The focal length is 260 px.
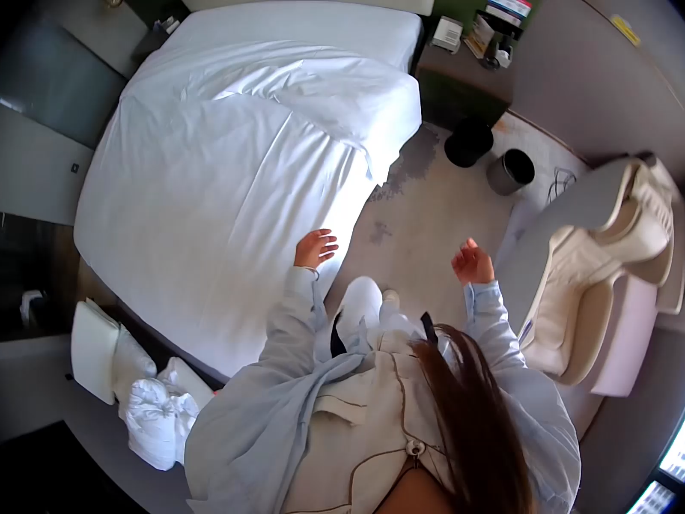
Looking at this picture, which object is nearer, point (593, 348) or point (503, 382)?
point (503, 382)

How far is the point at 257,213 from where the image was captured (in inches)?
34.30

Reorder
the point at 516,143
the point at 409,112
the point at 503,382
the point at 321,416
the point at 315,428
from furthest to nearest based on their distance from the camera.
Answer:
the point at 516,143
the point at 409,112
the point at 503,382
the point at 321,416
the point at 315,428

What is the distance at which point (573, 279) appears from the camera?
0.936 meters

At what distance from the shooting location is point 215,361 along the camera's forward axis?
2.768 ft

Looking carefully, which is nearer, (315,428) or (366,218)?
(315,428)

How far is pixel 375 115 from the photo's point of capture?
2.617 feet

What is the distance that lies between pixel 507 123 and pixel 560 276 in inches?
41.40

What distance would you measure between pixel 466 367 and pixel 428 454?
0.416 ft

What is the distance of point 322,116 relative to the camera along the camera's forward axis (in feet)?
2.758

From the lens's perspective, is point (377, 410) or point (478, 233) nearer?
point (377, 410)

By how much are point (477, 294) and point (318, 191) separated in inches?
23.84

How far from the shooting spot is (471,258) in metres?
0.516

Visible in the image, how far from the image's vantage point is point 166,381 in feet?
3.351

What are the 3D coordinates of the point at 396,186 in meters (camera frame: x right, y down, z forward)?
(0.305, -0.399, 1.435)

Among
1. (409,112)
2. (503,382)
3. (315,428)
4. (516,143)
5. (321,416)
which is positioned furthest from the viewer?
(516,143)

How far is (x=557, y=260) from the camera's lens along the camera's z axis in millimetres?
921

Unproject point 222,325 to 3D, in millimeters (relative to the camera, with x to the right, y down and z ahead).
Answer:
(-431, 246, 848)

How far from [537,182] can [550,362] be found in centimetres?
113.9

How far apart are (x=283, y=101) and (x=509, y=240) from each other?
130.2cm

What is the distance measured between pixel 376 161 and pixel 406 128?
8.25 inches

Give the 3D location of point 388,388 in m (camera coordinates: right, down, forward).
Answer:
(0.056, 0.162, 0.291)

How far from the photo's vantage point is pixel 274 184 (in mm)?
871
